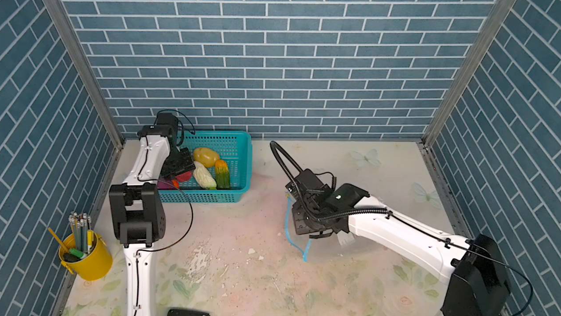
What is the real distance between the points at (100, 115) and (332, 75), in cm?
81.0
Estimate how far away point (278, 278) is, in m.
0.900
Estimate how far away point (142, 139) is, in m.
0.790
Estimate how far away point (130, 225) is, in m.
0.669
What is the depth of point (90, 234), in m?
0.846
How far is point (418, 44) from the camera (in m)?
0.972
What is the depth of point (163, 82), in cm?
107.3
